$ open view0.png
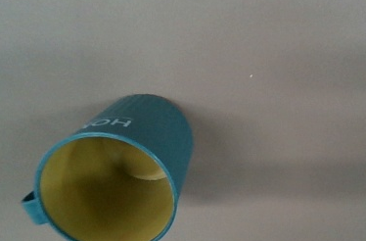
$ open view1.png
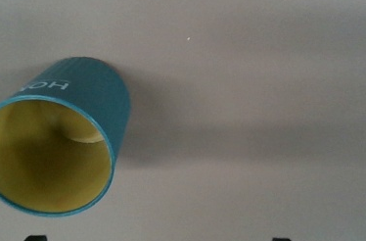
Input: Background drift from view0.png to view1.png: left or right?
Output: left
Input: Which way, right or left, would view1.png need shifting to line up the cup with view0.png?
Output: right
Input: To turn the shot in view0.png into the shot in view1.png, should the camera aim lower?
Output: yes
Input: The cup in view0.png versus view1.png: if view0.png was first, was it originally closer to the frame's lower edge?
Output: yes
